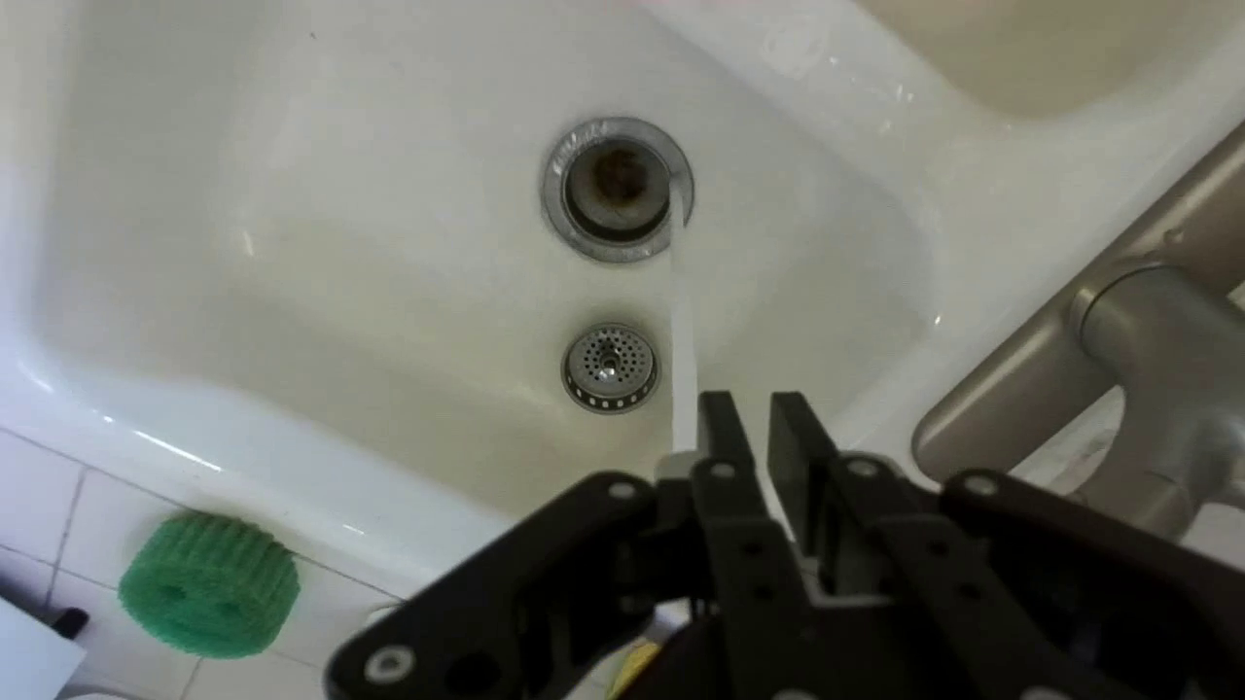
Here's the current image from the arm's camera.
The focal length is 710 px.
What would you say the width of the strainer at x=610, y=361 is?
~8.3 centimetres.
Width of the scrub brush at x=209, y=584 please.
~9.8 centimetres.
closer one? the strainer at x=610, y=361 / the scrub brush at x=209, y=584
The scrub brush.
